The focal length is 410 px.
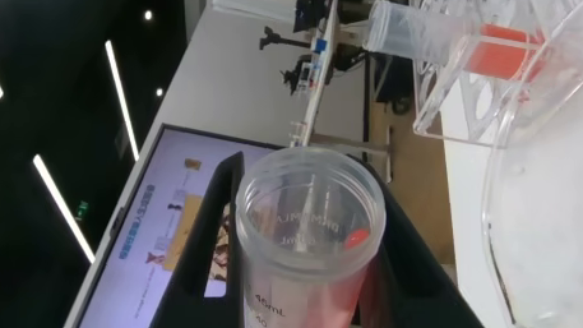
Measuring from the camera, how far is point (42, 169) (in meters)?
4.214

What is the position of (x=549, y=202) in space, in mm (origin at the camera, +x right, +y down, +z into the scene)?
(154, 23, 256)

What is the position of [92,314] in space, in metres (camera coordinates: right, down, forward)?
(-1.333, 1.008, 2.606)

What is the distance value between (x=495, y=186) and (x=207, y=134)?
3.477 metres

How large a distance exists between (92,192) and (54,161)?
767 millimetres

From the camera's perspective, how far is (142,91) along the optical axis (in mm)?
5637

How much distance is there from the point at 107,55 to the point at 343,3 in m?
3.053

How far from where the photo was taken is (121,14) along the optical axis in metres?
5.179

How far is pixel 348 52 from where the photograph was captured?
11.542 feet

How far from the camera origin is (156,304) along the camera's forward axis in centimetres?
265.5

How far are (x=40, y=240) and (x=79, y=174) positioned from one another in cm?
90.2

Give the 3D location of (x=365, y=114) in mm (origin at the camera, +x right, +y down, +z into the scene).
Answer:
(794, -534, 4592)

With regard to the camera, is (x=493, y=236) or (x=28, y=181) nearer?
(x=493, y=236)

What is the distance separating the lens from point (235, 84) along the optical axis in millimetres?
4437

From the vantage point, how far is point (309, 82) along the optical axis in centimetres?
320.4

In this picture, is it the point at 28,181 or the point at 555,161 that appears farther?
the point at 28,181

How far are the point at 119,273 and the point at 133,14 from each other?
387.0 centimetres

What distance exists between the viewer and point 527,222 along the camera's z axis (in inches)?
10.65

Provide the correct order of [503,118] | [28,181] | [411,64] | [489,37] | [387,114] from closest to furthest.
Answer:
1. [489,37]
2. [503,118]
3. [411,64]
4. [387,114]
5. [28,181]

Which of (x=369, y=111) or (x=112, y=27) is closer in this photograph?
(x=369, y=111)

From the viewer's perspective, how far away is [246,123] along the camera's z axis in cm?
415.6

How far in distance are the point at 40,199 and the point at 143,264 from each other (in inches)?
88.44

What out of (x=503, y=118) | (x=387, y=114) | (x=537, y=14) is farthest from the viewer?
(x=387, y=114)
